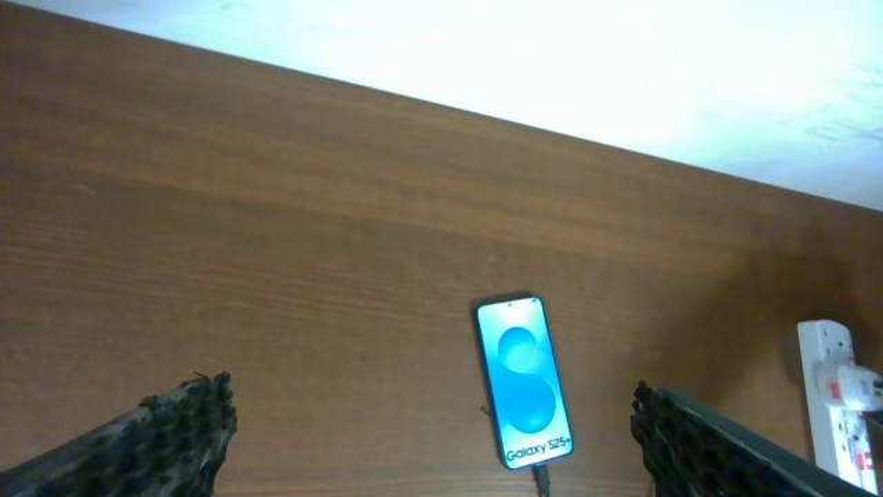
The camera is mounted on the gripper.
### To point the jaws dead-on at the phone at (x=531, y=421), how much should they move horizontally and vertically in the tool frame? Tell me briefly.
Roughly 8.7 cm to the right and 27.1 cm down.

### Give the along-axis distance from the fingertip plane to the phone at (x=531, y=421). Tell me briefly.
Close to 24.7 cm.

